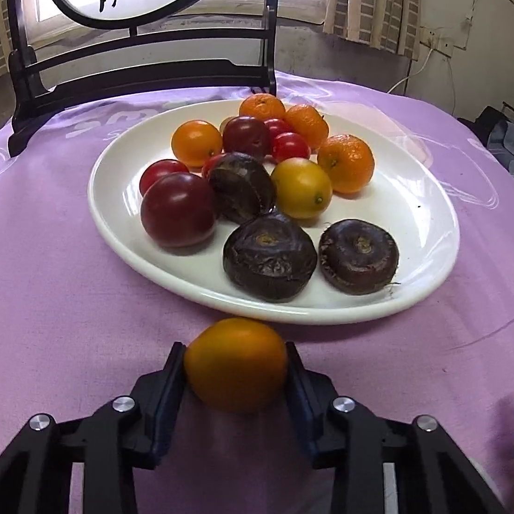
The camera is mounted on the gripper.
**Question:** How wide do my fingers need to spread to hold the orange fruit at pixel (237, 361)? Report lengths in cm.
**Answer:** 4 cm

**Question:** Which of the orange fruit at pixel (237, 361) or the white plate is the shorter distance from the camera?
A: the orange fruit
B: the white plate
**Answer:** A: the orange fruit

